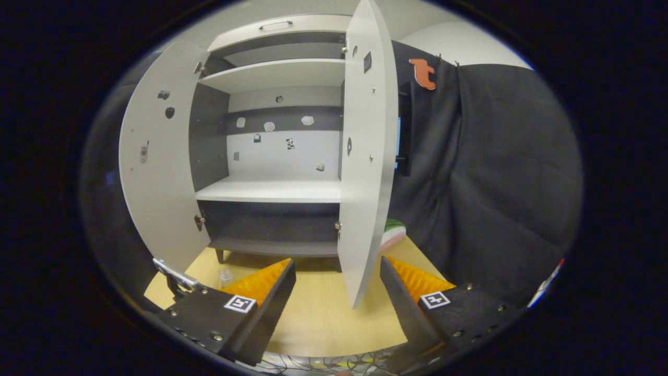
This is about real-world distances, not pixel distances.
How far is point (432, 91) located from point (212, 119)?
1088mm

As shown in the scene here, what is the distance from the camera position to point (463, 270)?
0.730 metres

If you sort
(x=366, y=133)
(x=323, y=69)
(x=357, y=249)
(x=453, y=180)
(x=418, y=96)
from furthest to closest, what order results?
(x=453, y=180), (x=418, y=96), (x=323, y=69), (x=357, y=249), (x=366, y=133)

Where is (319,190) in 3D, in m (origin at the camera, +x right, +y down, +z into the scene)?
(-0.045, -0.007, 0.512)

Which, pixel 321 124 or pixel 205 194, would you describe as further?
pixel 321 124

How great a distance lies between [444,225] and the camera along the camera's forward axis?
932mm

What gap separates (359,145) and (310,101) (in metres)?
0.491

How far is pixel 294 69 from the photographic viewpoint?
1.266 ft

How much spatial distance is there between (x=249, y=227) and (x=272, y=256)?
17.4 cm

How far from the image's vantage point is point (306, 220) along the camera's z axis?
29.49 inches

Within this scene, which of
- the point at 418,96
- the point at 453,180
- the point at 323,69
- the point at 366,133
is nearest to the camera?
the point at 366,133

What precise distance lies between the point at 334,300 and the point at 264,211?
0.554 meters

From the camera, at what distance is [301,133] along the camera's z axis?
643 mm

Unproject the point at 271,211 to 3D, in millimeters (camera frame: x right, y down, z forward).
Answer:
(-309, 105, 768)

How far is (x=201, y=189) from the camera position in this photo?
1.494 ft

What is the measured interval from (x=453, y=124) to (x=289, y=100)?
0.887 metres

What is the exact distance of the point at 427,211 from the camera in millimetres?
955

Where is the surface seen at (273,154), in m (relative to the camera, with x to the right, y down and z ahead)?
(-0.258, -0.183, 0.661)

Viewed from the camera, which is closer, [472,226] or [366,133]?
[366,133]

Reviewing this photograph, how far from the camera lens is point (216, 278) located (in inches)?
18.51

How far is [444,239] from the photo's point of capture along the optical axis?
3.063 feet

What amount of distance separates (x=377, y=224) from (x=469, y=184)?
895 millimetres

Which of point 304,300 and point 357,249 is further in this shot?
point 304,300
